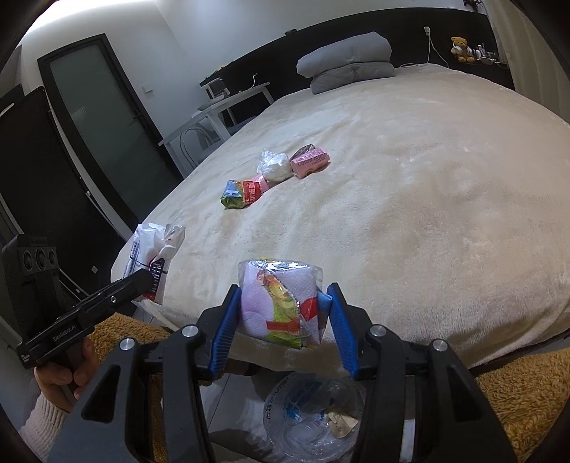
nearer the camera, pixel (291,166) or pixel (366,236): Pixel (366,236).
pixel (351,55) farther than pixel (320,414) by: 582 mm.
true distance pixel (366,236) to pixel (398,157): 163 mm.
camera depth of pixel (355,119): 485 mm.
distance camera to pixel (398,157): 288 mm.
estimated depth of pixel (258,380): 601 mm.
